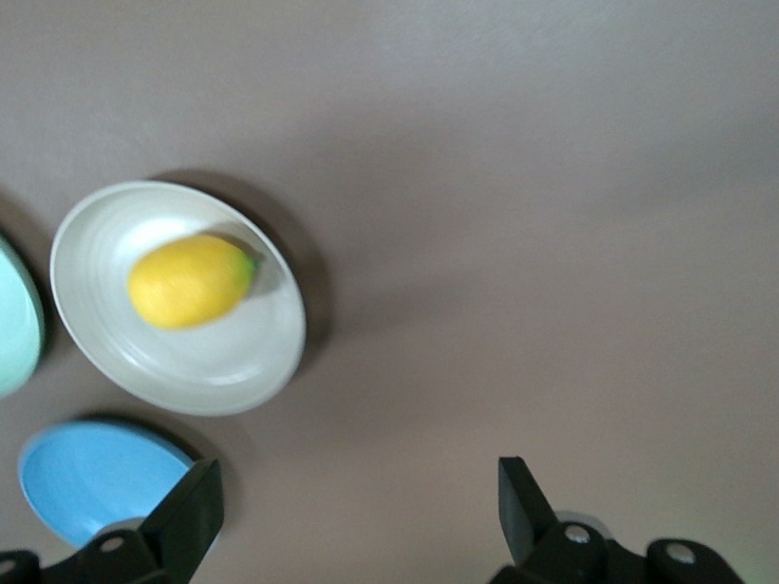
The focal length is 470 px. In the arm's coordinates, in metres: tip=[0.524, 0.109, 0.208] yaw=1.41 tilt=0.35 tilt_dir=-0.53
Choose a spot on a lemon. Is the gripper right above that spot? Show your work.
Lemon: pixel (188, 282)
Spot straight below the gripper: (411, 251)
Gap right in the image ≈ -0.146 m
Gap up in the image ≈ -0.004 m
Image right, in the arm's axes = (cos(yaw), sin(yaw)) = (cos(1.41), sin(1.41)) = (0.160, 0.987)
Image up, in the arm's axes = (-sin(yaw), cos(yaw)) = (-0.987, 0.160)
Move = gap right · image right + gap up · image up = -0.146 · (0.160, 0.987) + (-0.004) · (-0.987, 0.160) = (-0.019, -0.145) m
New position = tip + move = (0.524, 0.109) + (-0.019, -0.145) = (0.505, -0.036) m
Distance to move = √((-0.019)² + (-0.145)²) = 0.146 m
Lined up (within 0.02 m)? 0.146 ≥ 0.02, so no
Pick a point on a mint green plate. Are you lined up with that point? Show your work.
Mint green plate: pixel (20, 301)
Spot straight below the gripper: (411, 251)
Gap right in the image ≈ -0.332 m
Gap up in the image ≈ -0.049 m
Image right, in the arm's axes = (cos(yaw), sin(yaw)) = (cos(1.41), sin(1.41)) = (0.160, 0.987)
Image up, in the arm's axes = (-sin(yaw), cos(yaw)) = (-0.987, 0.160)
Move = gap right · image right + gap up · image up = -0.332 · (0.160, 0.987) + (-0.049) · (-0.987, 0.160) = (-0.005, -0.336) m
New position = tip + move = (0.524, 0.109) + (-0.005, -0.336) = (0.519, -0.227) m
Distance to move = √((-0.005)² + (-0.336)²) = 0.336 m
Lined up (within 0.02 m)? 0.336 ≥ 0.02, so no
